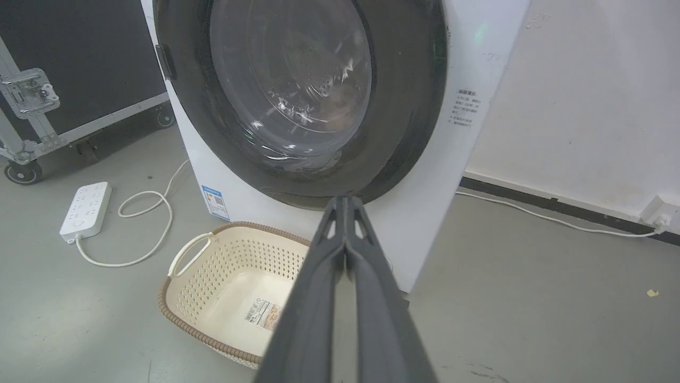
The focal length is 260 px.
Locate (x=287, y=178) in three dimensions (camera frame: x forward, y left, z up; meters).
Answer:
(0.489, 0.096, 0.021)

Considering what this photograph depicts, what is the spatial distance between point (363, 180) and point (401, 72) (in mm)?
166

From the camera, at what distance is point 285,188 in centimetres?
50.5

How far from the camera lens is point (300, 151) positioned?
1.664 ft

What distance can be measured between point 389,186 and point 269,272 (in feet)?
1.370

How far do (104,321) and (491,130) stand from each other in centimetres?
116.9

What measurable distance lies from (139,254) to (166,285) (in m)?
0.320

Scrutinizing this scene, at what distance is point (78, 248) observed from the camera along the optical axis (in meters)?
0.691

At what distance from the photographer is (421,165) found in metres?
0.407

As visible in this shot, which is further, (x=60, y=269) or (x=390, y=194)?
(x=60, y=269)

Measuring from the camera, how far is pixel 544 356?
538mm

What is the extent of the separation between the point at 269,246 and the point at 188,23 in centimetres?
45.7

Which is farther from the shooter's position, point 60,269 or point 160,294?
point 60,269

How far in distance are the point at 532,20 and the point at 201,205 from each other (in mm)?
1098

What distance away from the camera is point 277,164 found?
1.611 feet

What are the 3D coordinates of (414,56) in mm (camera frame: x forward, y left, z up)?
(291, -85, 150)

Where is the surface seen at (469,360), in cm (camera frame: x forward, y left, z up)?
(53.3, -27.5, -35.8)

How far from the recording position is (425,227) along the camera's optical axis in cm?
47.5

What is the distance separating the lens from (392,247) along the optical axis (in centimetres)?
54.2

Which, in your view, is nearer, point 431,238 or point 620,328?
point 431,238

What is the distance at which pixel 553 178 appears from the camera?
33.27 inches

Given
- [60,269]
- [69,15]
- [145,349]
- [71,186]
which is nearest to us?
[145,349]

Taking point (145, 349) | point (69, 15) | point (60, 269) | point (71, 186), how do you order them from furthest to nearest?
point (71, 186)
point (69, 15)
point (60, 269)
point (145, 349)
